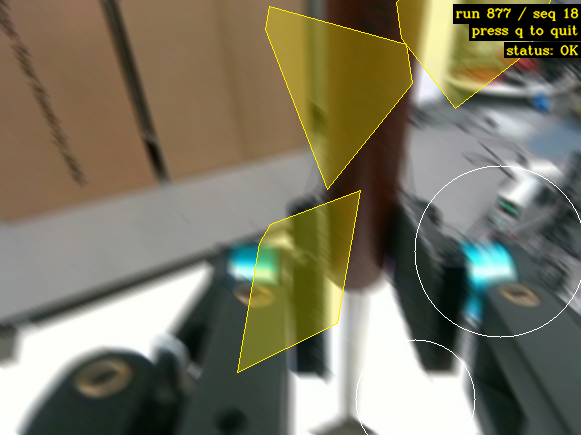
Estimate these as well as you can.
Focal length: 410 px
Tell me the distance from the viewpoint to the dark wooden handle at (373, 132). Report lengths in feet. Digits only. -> 0.3
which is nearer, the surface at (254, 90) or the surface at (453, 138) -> surface at (254, 90)
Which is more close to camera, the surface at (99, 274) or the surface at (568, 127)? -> surface at (99, 274)
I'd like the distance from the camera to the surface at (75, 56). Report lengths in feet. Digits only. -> 5.0
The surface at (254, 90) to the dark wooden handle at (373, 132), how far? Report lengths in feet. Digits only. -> 6.1
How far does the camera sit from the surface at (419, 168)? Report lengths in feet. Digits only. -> 6.4
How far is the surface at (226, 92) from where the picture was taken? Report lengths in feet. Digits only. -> 6.0
